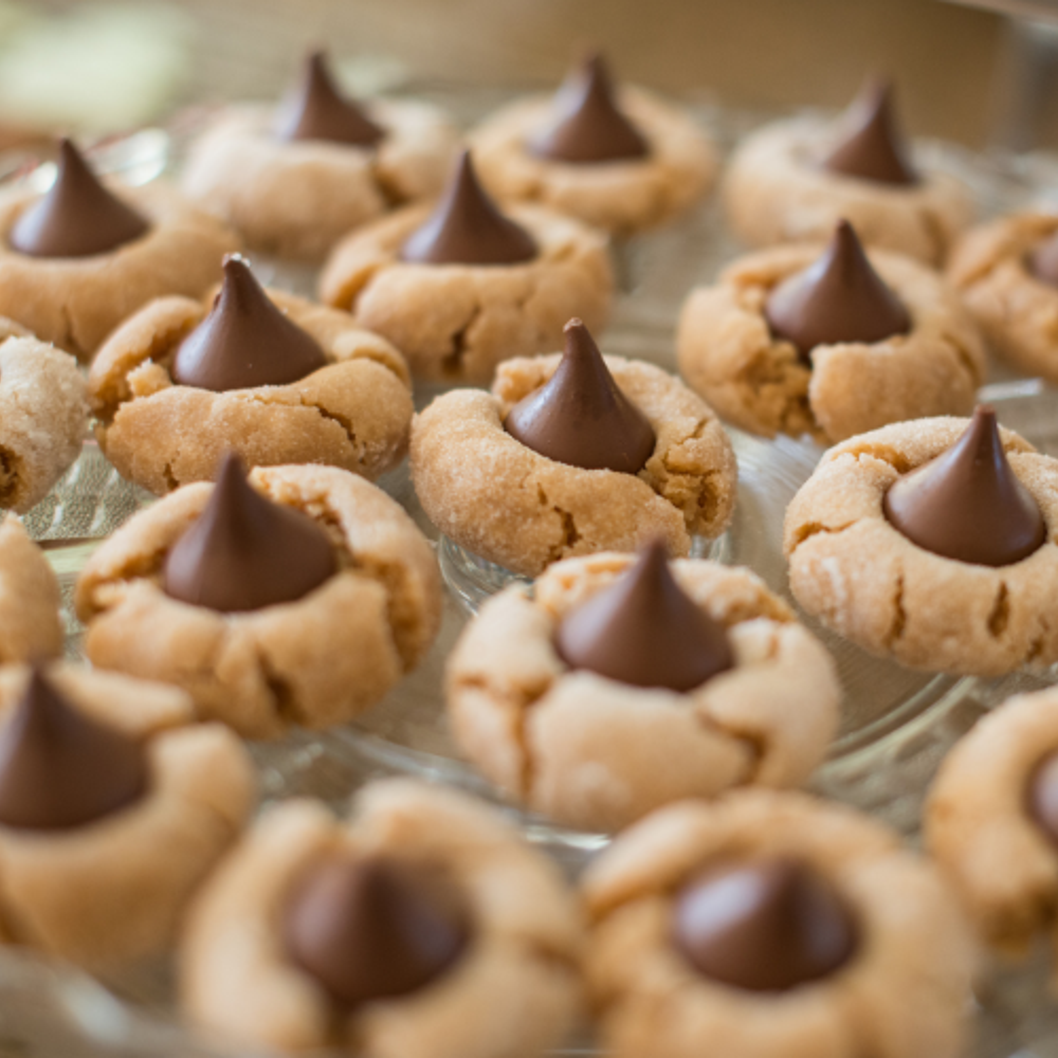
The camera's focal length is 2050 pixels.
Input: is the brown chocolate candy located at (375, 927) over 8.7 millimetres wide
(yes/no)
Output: Yes
